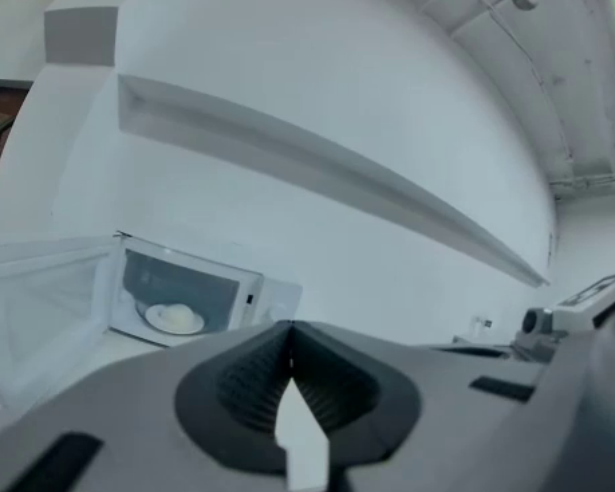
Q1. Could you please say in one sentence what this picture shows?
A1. A wide-angle view past a gripper shows an open white microwave with a pale, rounded item inside, set against a white wall.

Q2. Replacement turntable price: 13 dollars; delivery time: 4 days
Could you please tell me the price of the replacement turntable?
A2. 13 dollars

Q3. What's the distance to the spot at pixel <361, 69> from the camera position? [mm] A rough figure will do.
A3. Estimated at 669 mm.

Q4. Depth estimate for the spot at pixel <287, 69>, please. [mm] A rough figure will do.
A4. That's 560 mm.

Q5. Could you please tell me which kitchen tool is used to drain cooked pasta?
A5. A colander

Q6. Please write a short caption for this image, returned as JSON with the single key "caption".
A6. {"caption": "A gripper facing an open white microwave by a white wall"}

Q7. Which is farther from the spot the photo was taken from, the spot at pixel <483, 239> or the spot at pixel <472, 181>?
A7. Farther: the spot at pixel <483, 239>

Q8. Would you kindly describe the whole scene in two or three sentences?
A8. The dark tips of a gripper and its grey body fill the lower part of the view, with a white microwave standing open on the left. Behind them is a plain white wall with a long recessed ledge, curved by the wide-angle lens. Some white and dark equipment is visible on the right, below a pale ceiling with pipes.

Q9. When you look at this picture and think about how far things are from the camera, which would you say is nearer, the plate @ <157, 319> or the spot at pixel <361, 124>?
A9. The nearer one is the plate @ <157, 319>.

